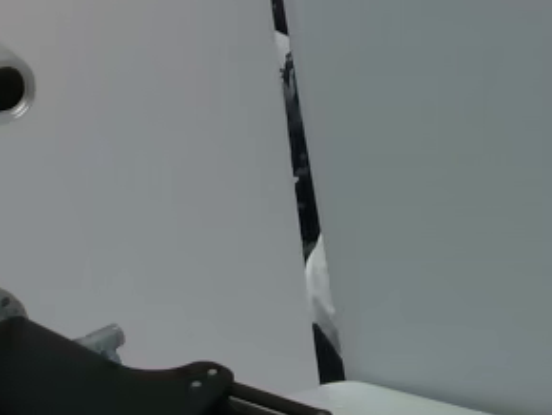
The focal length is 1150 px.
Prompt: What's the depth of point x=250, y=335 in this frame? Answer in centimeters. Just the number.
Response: 100

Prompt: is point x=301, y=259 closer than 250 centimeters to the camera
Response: Yes.

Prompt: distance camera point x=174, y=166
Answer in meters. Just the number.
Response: 0.96

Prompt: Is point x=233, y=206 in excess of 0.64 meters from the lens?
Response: Yes.

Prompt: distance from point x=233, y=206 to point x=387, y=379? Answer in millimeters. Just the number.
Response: 202

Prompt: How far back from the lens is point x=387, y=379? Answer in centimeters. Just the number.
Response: 99

